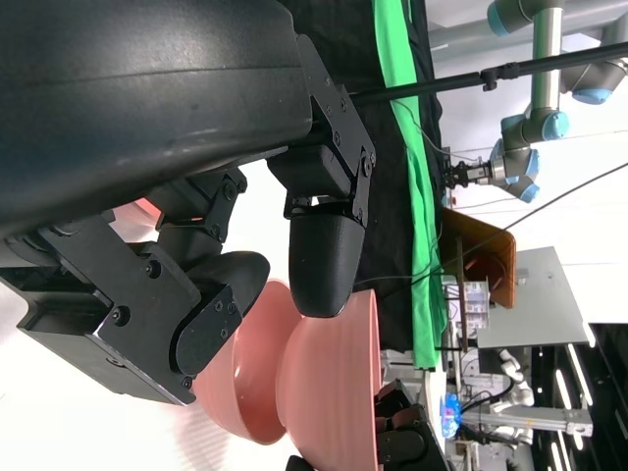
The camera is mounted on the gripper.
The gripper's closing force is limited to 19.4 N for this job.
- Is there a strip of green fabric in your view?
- Yes, there is.
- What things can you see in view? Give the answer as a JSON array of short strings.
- ["pink bowls", "black robot gripper fingers", "green cloth", "black cloth", "robot arms", "white table surface", "cables"]
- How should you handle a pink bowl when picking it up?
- Grip the rim gently.
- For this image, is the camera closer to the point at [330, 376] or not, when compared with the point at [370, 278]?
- yes
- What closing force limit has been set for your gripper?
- The gripper's closing force is limited to 19.4 N.
